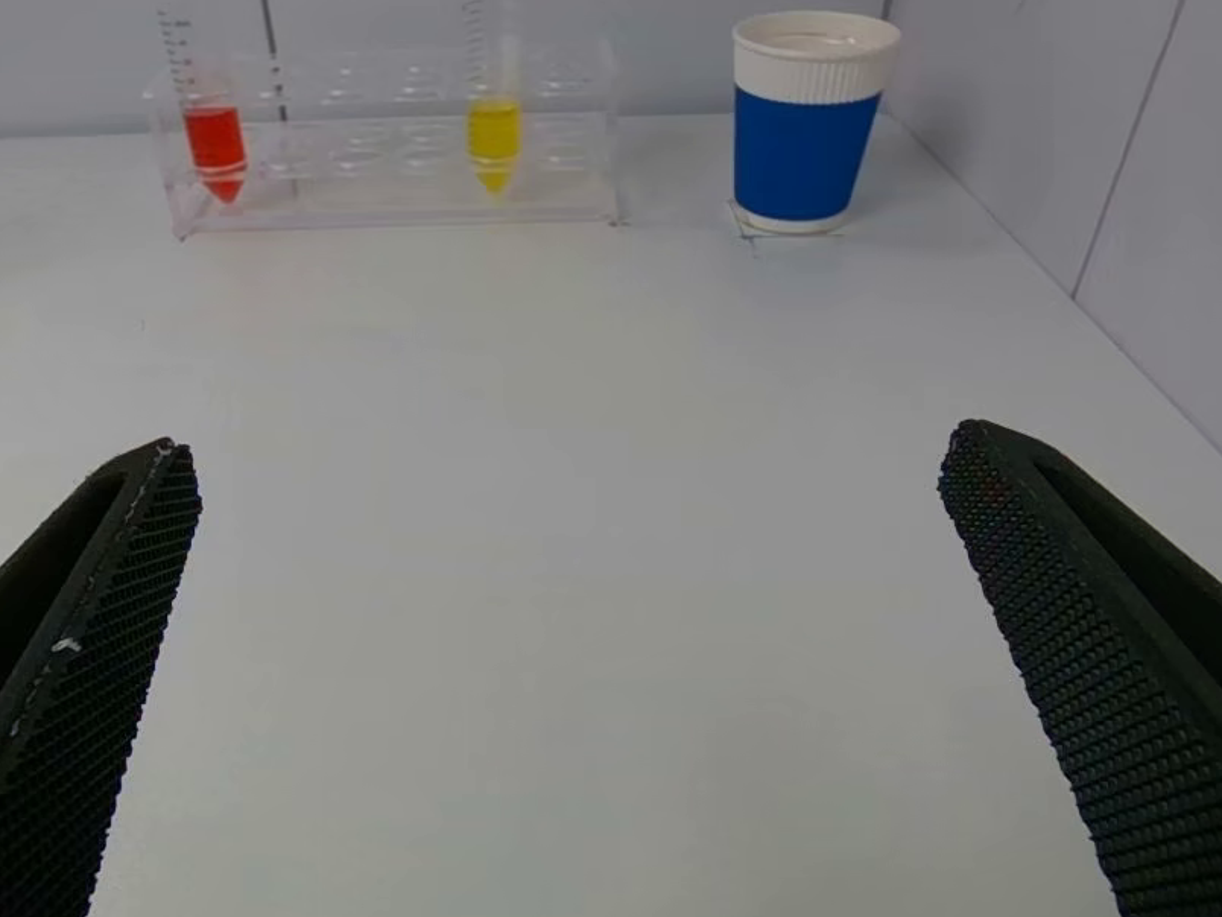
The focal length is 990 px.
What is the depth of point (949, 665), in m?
0.279
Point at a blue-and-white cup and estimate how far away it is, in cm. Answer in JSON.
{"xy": [813, 53], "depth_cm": 44.3}
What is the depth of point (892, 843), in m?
0.237
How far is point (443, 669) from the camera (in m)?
0.285
